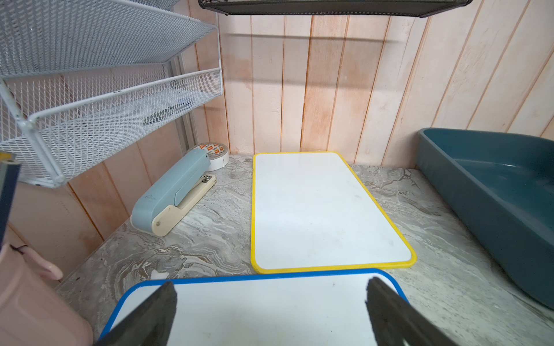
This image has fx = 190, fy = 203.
Sideways, where's the blue-rimmed whiteboard @ x=304, y=309 compared to the fingertips? No need to be exact. Say it as you would aloud. Right by three centimetres
Looking down from my wrist, is the board @ x=322, y=226 off to my left? Return a boolean. False
Measured only along the gripper's pointing direction, how far away from the fingertips is the board @ x=322, y=226? No need to be exact. Say it as you would aloud. Sixteen centimetres
you need to point at the blue-rimmed whiteboard @ x=304, y=309 - up or down in your camera picture? Down
